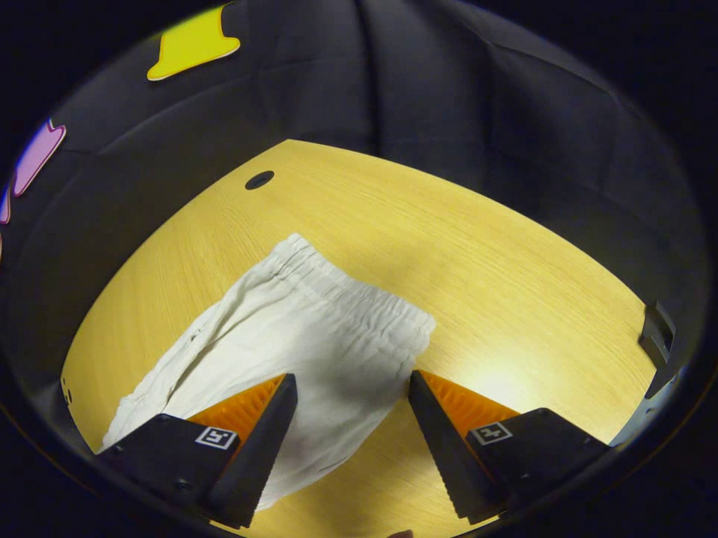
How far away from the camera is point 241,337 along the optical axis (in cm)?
17.3

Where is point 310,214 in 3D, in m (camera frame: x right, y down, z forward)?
(-0.055, -0.071, 0.264)

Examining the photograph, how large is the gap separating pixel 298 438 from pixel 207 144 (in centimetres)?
49.4

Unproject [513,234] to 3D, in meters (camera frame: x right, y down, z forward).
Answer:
(0.146, -0.038, 0.191)

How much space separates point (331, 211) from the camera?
26.1 centimetres

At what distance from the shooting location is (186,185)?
346mm

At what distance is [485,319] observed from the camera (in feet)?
0.50

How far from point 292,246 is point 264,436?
0.18m

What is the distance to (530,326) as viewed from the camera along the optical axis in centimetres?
13.8

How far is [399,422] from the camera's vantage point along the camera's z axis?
0.12 meters

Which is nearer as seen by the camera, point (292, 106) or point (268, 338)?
point (268, 338)

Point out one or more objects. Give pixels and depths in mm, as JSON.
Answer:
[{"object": "gathered elastic waist", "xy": [354, 288], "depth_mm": 186}, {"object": "trousers", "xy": [309, 336], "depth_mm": 166}]

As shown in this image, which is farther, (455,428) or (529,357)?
(529,357)

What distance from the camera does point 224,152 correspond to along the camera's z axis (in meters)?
0.36

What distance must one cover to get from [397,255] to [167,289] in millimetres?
289

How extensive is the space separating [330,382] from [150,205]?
0.45 metres

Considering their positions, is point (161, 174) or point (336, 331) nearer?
point (336, 331)

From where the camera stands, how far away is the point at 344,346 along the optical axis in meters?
0.16
